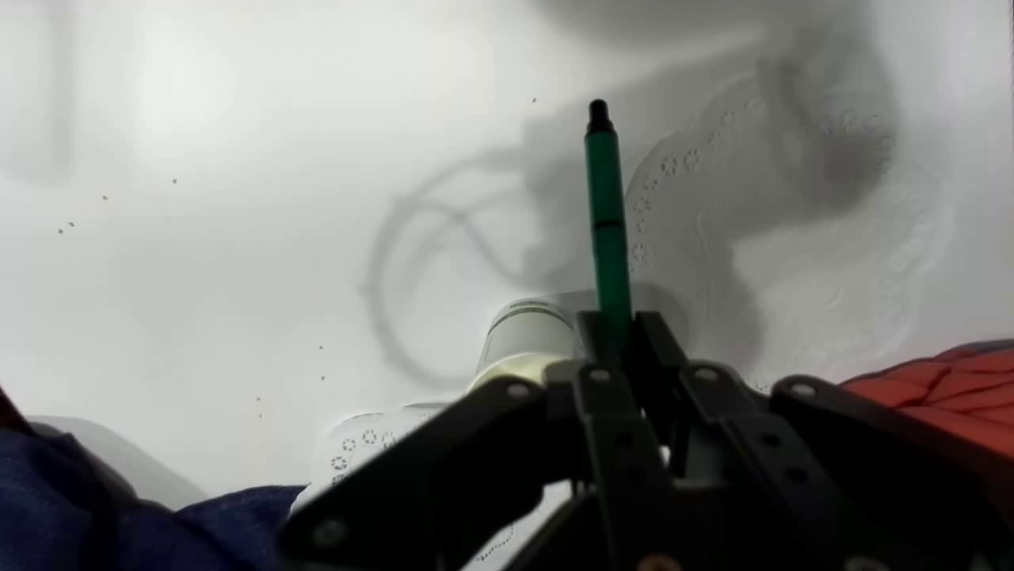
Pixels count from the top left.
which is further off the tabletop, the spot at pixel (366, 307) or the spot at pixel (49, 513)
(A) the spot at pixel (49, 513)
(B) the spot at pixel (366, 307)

A

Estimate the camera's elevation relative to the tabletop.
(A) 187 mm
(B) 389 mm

B

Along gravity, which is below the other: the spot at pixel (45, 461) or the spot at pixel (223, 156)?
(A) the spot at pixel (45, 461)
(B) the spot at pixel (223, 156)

B

